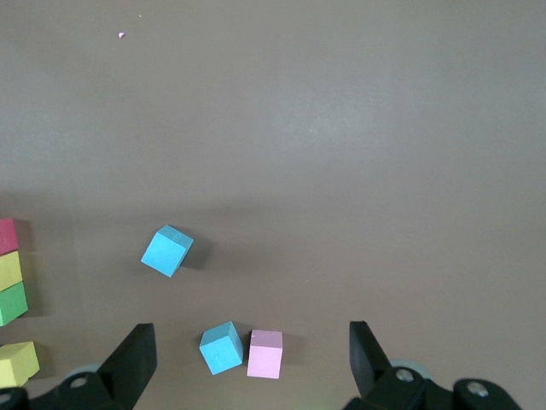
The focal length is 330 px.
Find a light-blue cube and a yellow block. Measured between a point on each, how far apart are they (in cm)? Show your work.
Light-blue cube: at (167, 249), depth ≈ 56.5 cm
Yellow block: at (10, 266), depth ≈ 59.8 cm
Difference across the image ≈ 30.2 cm
Depth difference = 59.8 - 56.5 = 3.3 cm
Straight-line distance = √(difference across the image² + depth difference²) = √(30.2² + 3.3²) = 30.4 cm
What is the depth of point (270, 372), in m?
0.60
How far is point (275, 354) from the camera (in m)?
0.60
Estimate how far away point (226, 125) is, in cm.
59.3
